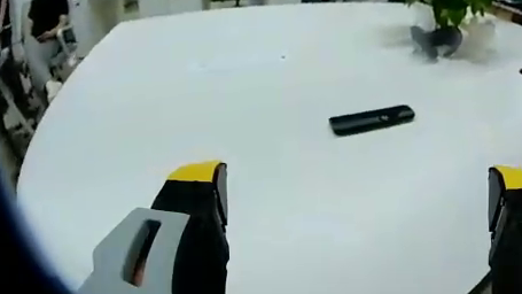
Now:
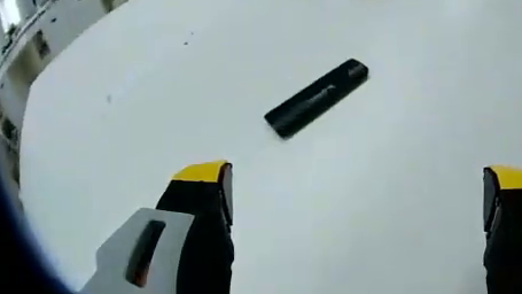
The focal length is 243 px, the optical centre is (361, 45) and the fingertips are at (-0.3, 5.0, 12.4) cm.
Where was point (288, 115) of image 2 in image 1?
[346, 124]
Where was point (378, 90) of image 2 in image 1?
[419, 129]
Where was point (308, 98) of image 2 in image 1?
[364, 118]
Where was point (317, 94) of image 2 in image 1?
[371, 118]
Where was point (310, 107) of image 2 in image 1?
[363, 124]
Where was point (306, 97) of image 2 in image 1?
[363, 117]
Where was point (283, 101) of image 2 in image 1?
[346, 114]
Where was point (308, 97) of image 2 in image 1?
[364, 117]
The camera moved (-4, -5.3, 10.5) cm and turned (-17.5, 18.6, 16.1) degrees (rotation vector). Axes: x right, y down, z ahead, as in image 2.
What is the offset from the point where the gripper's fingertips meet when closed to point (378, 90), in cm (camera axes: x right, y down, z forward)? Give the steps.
In image 1: (419, 129)
Lens distortion: too large to triangulate
Depth by eye ≈ 31.8 cm
Right of the camera = (x - centre x) · depth / focal length = (378 - 361) · 31.8 / 243 = 2.2 cm
Down from the camera = (y - centre y) · depth / focal length = (90 - 45) · 31.8 / 243 = 5.9 cm
Offset = (right, down, depth) - fingertips = (2.2, 5.9, 31.8) - (-0.3, 5.0, 12.4) = (2.5, 0.9, 19.4) cm
Between the fingers? no
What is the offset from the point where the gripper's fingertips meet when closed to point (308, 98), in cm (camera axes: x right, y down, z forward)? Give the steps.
In image 1: (364, 118)
Lens distortion: small
With the camera's turn undone = (364, 118) rotated by (17.5, -18.6, -16.1) degrees = (295, 51)
Parallax in y = 51 - 98 = -47 px
Pixels from centre = 51 - 45 = 6 px
Depth = (focal length · move down - pixels from centre · move ahead) / parallax = (243 · (-5.3) - 6 · 10.5) / (-47) = (-1287.9 - 63) / (-47) = -1350.9 / (-47) = 28.7 cm
Right of the camera ≈ -6.5 cm
Down from the camera ≈ 6.4 cm
Offset = (right, down, depth) - fingertips = (-6.5, 6.4, 28.7) - (-0.3, 5.0, 12.4) = (-6.2, 1.4, 16.3) cm
Between the fingers? no
